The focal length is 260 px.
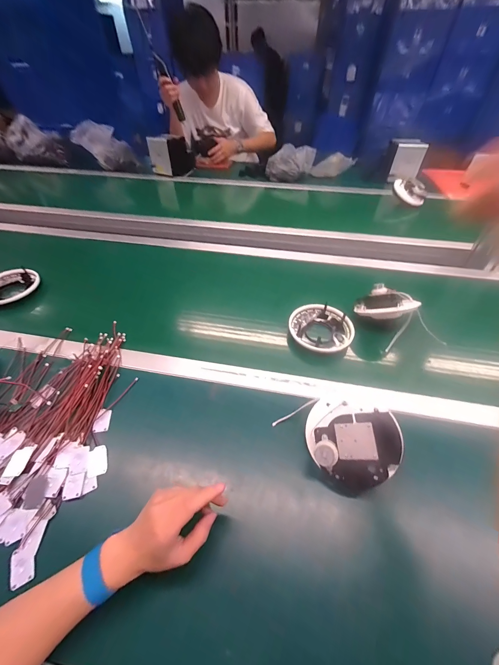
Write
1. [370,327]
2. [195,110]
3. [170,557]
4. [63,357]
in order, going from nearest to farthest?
1. [170,557]
2. [63,357]
3. [370,327]
4. [195,110]

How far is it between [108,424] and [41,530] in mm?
143

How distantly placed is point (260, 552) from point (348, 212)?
4.002ft

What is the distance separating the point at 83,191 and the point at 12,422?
1409mm

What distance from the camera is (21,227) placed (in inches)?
42.91

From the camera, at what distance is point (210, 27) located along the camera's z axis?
1.053 metres

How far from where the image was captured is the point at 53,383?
47.0 cm

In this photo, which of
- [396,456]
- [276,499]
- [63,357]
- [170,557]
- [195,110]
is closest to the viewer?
[170,557]

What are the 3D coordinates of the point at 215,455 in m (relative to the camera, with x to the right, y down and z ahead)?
(-0.071, 0.253, 0.535)

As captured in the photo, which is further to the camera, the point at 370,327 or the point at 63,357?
the point at 370,327

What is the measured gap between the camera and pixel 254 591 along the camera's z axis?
306mm

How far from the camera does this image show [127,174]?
1.355 m

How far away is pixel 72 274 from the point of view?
2.773ft

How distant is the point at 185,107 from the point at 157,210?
521mm

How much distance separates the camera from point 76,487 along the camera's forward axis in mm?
363

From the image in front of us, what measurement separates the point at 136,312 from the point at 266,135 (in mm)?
1124

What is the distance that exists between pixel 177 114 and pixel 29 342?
1.141 metres

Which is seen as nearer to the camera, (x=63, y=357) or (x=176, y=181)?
(x=63, y=357)

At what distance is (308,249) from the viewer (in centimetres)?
84.5

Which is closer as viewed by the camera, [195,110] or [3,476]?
[3,476]

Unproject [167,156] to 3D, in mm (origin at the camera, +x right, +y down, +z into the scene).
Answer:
(-365, -787, 1161)

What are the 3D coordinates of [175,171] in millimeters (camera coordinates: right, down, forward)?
(-344, -745, 1199)

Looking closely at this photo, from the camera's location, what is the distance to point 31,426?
1.368 feet
